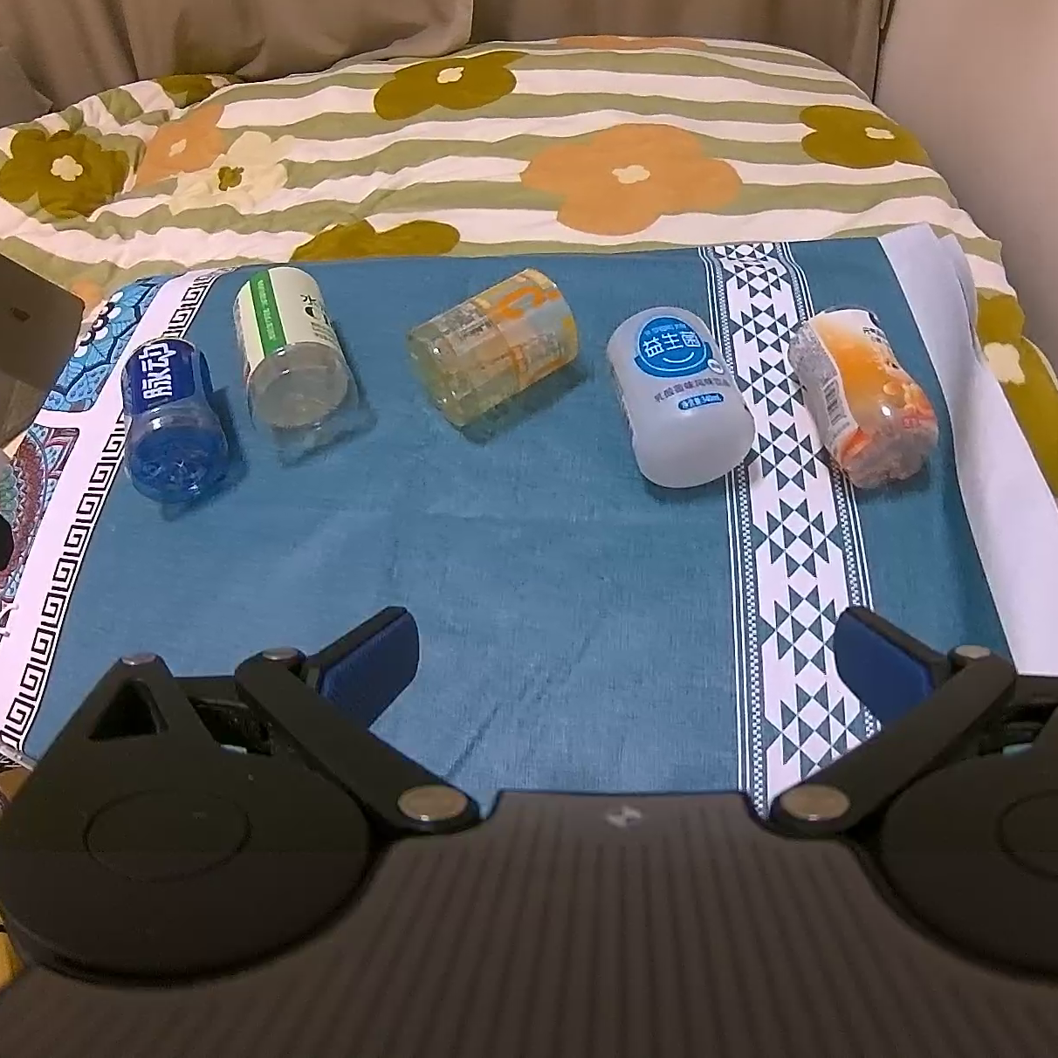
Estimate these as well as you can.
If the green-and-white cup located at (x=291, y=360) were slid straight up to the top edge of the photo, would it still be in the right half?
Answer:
No
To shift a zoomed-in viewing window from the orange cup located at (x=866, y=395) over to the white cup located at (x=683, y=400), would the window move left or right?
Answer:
Left
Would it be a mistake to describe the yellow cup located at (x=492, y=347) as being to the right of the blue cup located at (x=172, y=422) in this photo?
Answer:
No
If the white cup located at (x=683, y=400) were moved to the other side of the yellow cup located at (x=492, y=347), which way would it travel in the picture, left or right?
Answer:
Left
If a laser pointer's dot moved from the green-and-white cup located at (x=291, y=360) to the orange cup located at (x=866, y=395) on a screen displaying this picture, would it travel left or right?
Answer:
Right
